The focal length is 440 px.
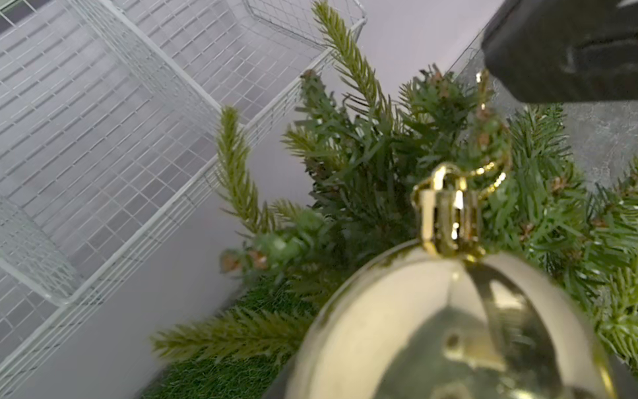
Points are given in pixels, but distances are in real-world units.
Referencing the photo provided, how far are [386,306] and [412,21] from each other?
579 mm

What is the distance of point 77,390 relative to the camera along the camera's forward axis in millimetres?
506

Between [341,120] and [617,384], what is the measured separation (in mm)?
95

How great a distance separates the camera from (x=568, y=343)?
6.6 centimetres

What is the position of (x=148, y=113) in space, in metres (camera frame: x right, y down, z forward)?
(-0.141, -0.074, 0.436)

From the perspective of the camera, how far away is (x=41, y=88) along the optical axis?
376mm

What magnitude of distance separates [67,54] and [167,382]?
312mm

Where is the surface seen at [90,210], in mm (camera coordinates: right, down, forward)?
(-181, 4, 441)

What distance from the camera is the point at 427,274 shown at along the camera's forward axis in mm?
75

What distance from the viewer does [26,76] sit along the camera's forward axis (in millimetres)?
367

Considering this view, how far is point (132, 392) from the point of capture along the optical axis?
548mm

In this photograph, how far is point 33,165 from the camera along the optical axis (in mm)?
399

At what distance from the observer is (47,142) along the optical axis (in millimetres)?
398

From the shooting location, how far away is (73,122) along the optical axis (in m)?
0.40

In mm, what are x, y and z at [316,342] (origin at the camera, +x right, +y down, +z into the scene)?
(1, 22, 79)
